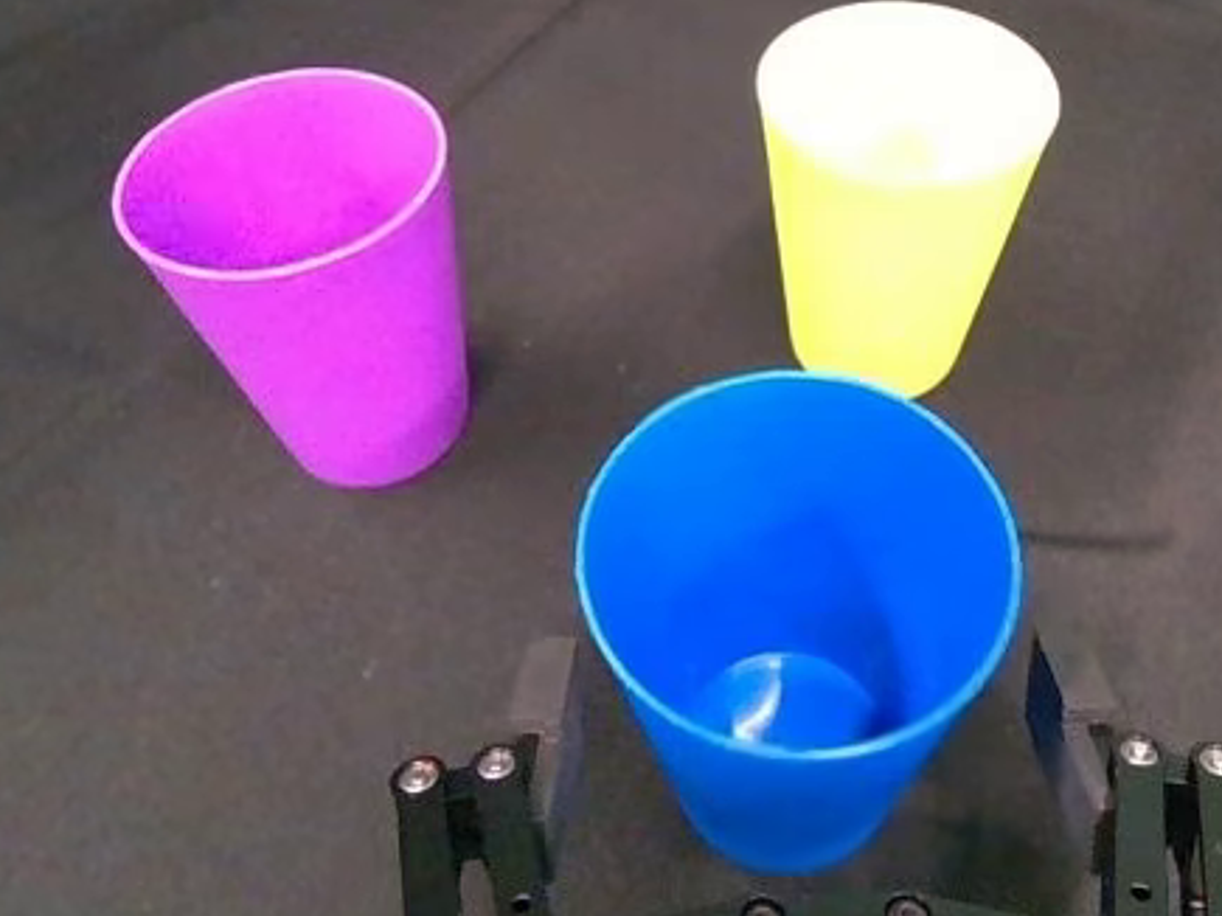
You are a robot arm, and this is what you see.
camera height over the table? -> About 22.3 cm
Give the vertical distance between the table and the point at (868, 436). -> About 7.4 cm
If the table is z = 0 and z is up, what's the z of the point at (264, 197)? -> About 5.7 cm
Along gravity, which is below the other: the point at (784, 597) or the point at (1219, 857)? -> The point at (784, 597)
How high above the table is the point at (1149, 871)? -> About 9.4 cm
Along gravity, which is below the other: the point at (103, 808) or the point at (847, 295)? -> The point at (103, 808)
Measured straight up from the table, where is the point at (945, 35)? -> About 7.8 cm
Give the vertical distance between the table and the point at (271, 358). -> About 5.9 cm
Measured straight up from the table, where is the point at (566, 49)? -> About 0.0 cm
